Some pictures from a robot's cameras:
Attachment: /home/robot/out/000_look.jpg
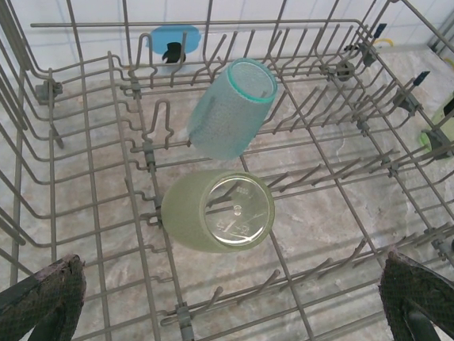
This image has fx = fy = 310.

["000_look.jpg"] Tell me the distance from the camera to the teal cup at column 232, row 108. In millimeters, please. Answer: 297 millimeters.
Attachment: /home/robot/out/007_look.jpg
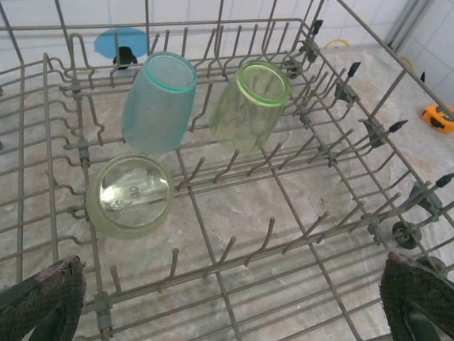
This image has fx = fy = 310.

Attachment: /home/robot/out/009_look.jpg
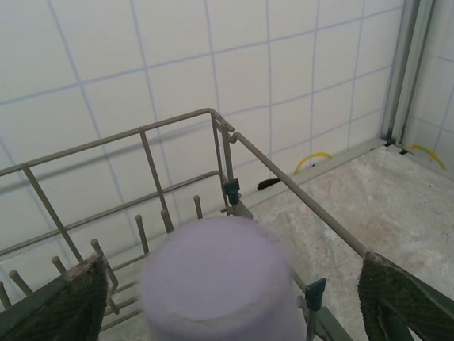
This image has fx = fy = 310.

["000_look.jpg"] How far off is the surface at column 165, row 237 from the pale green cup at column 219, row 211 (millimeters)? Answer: 123 millimeters.
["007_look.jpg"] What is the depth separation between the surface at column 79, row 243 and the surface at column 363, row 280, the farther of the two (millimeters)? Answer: 52 millimeters.
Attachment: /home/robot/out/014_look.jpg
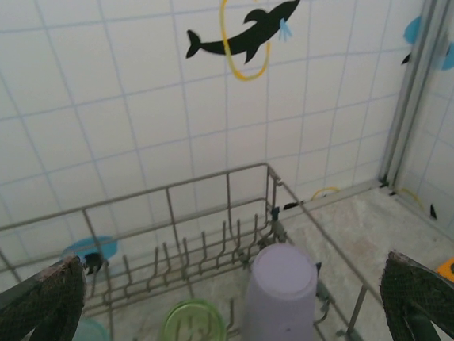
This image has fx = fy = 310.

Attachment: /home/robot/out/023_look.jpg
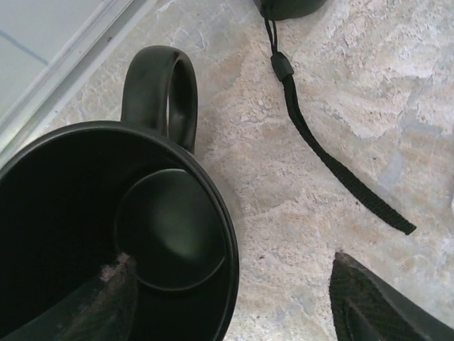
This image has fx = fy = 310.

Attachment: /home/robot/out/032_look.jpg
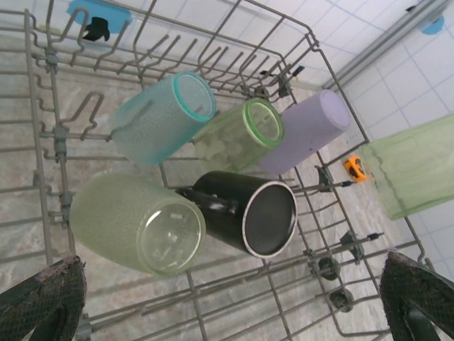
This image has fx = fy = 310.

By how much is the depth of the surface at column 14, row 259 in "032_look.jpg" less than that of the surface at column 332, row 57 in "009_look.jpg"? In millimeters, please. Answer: 128 millimeters.
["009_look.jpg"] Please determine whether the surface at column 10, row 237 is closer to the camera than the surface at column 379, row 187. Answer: Yep.
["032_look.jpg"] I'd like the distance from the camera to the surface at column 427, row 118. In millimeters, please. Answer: 704 millimeters.
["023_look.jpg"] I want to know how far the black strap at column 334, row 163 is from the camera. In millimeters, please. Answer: 176 millimeters.
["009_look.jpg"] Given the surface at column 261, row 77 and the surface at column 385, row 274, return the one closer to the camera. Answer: The surface at column 385, row 274.
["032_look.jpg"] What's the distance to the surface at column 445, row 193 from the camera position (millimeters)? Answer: 283 millimeters.
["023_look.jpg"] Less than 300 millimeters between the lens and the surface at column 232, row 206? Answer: Yep.
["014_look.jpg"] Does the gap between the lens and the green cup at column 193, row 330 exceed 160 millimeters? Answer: Yep.
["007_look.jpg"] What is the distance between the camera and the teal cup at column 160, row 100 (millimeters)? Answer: 304 millimeters.
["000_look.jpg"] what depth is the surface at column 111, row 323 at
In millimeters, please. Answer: 293 millimeters.
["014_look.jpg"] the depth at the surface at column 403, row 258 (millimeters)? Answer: 86 millimeters.
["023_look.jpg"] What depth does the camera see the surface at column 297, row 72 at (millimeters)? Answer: 185 millimeters.
